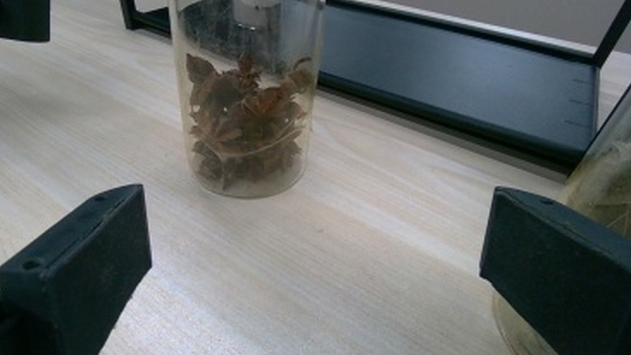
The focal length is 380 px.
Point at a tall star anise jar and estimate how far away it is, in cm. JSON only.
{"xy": [245, 9], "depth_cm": 13.7}
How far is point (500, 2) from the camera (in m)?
1.36
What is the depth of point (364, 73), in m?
0.30
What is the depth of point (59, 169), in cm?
19.7
